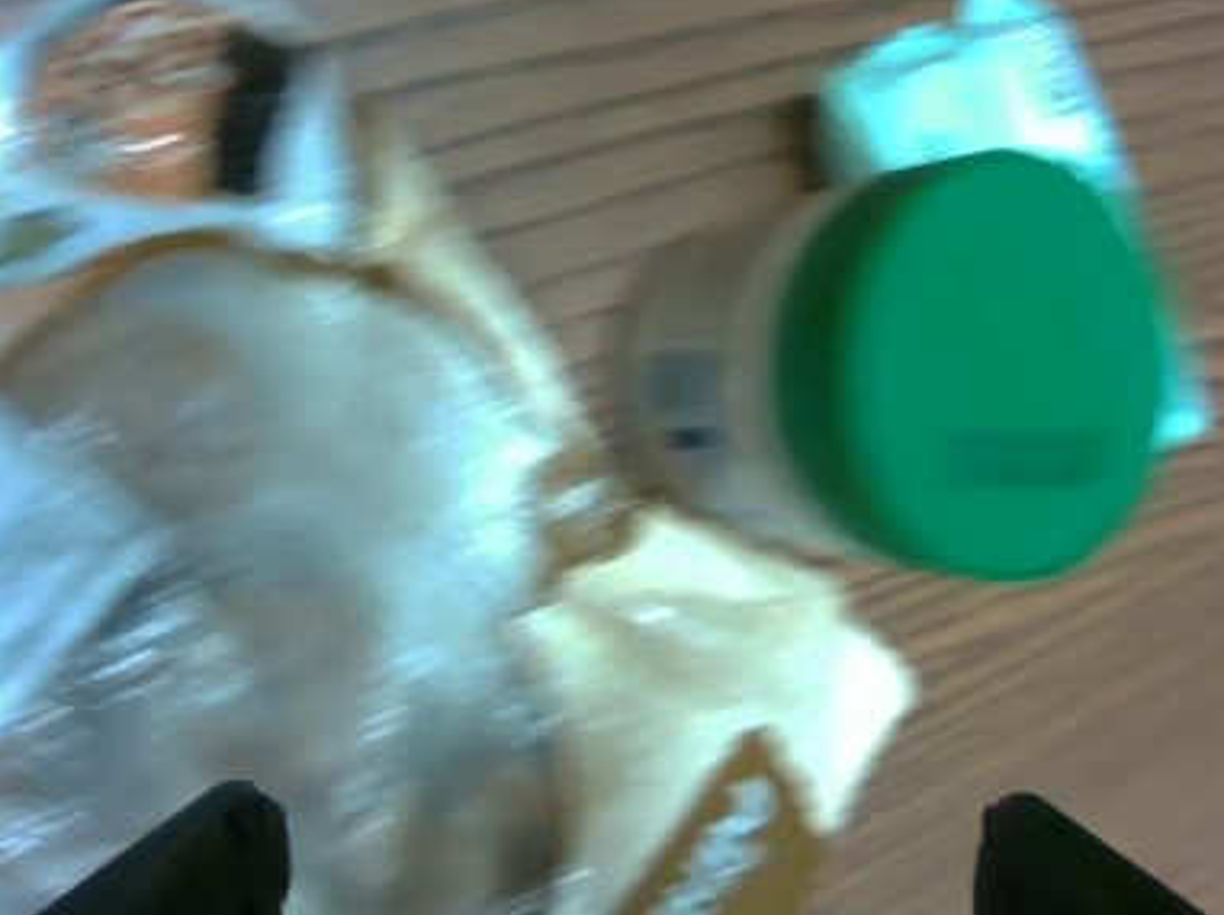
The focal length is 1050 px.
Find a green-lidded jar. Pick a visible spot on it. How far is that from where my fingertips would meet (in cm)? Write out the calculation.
Where the fingertips would meet: at (653, 843), depth ≈ 9.5 cm
Green-lidded jar: at (904, 354), depth ≈ 14.6 cm
Forward = object depth − fingertip depth = 14.6 − 9.5 = 5.1 cm
Right of the fingertips ≈ 3.5 cm
Down from the fingertips ≈ -5.0 cm
Total distance = √(forward² + right² + down²) = √(5.1² + 3.5² + (-5.0)²) = 8.0 cm
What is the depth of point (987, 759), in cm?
26.4
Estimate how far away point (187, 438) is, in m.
0.177
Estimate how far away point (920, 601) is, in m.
0.252
